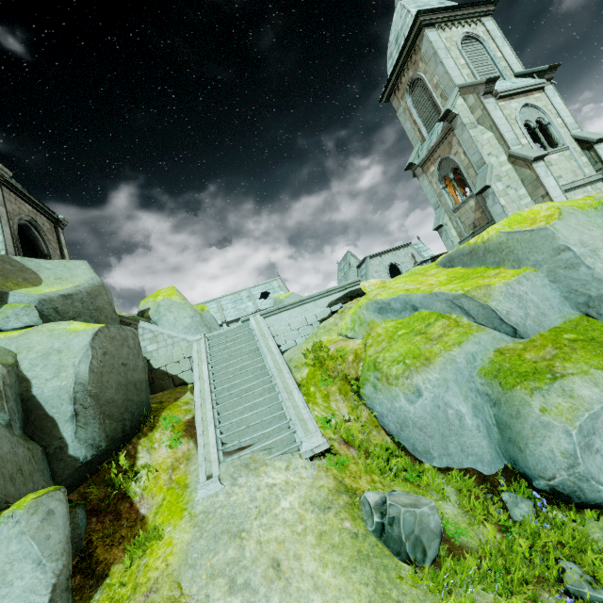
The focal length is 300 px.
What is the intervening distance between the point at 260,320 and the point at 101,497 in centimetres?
771

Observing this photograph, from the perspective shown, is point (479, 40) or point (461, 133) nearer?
point (461, 133)

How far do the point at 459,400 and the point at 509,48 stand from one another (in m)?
22.4

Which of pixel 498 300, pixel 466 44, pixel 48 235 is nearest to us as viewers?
pixel 498 300

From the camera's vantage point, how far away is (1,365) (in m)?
6.39

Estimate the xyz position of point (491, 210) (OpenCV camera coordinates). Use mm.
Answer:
(10095, -4834, 16031)

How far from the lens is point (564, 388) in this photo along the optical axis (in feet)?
21.8

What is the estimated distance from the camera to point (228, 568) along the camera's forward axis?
5230mm

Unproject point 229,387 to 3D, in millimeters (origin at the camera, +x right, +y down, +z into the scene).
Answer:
(-2419, 2893, 10117)

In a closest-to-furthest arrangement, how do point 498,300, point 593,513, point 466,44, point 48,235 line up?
point 593,513 → point 498,300 → point 48,235 → point 466,44

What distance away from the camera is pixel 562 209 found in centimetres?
939

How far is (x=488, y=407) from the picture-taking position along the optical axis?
25.0 ft

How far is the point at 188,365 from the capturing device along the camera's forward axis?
12367 mm

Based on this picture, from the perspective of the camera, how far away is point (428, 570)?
16.4ft

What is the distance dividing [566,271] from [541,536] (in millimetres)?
6781

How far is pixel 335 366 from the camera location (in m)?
10.5

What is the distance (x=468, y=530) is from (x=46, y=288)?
13.3 meters

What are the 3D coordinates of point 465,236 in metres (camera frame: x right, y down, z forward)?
(10.12, -3.97, 18.56)

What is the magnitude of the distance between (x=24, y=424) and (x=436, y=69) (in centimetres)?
2439

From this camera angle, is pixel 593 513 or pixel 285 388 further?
pixel 285 388

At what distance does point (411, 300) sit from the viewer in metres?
10.8

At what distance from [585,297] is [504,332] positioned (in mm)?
2353

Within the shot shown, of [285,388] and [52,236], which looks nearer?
[285,388]
